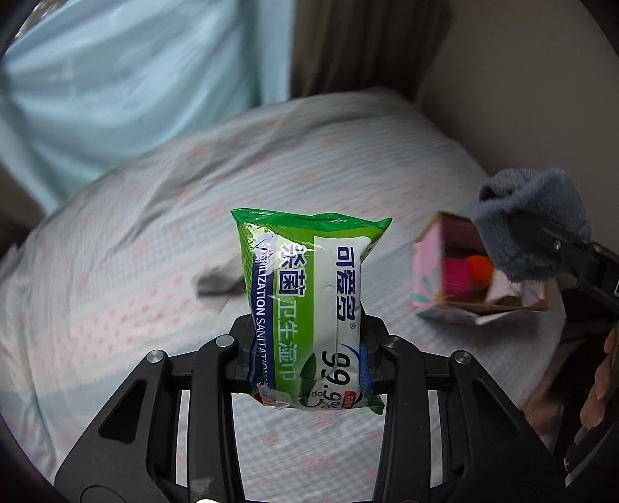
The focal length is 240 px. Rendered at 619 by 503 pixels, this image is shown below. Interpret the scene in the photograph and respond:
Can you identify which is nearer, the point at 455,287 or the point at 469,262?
the point at 455,287

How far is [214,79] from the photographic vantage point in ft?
2.220

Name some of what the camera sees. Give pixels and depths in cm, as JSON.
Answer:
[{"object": "bed", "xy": [135, 251], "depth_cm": 42.2}]

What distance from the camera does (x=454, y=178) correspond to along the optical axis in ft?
1.878

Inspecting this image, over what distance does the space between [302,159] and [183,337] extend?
470 millimetres

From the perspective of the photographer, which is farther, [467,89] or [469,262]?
[467,89]

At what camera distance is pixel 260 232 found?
0.310 ft

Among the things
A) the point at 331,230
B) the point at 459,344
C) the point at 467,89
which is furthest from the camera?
the point at 467,89

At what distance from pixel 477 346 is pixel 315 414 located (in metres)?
0.343

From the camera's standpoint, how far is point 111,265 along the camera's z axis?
15.73 inches

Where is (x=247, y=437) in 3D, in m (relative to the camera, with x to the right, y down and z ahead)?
(-0.102, 0.327, 0.278)

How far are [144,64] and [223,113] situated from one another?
0.394m

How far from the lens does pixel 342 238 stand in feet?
0.301

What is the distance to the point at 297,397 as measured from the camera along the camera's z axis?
0.074 metres

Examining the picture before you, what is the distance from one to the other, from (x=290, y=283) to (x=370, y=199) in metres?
0.468

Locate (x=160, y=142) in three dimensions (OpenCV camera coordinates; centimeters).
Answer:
(-59.0, -37.3, 75.6)

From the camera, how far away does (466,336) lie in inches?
14.64

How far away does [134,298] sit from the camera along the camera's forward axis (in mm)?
376
